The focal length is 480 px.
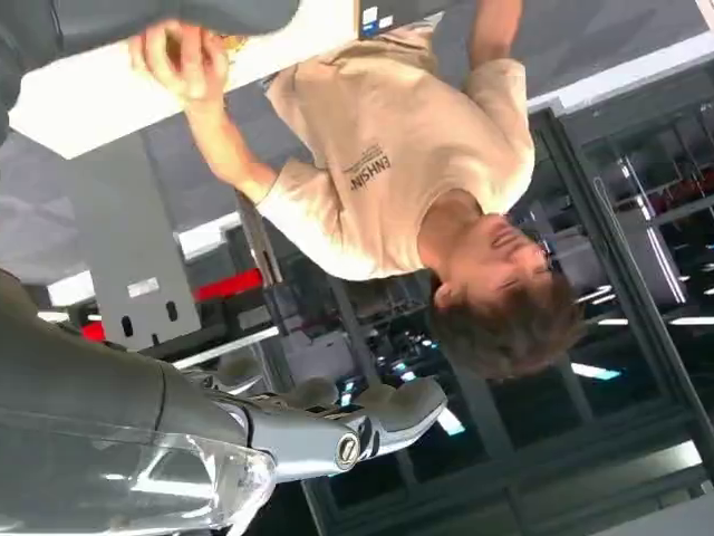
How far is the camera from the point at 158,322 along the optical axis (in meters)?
1.035

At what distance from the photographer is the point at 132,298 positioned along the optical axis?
3.434 ft

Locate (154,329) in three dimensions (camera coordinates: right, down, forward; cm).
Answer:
(-44.6, 13.7, 102.7)

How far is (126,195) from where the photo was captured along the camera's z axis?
1118 mm

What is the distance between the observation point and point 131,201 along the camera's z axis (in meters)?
1.115

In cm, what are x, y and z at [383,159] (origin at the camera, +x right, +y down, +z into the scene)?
(4.0, -17.3, 77.6)

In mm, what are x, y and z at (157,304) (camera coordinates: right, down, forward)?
(-448, 82, 1049)

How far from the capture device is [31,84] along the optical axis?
473 mm

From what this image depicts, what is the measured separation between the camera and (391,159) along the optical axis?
77.4 cm

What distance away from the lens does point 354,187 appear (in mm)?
786

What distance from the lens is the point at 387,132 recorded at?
782mm

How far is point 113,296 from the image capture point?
3.423ft
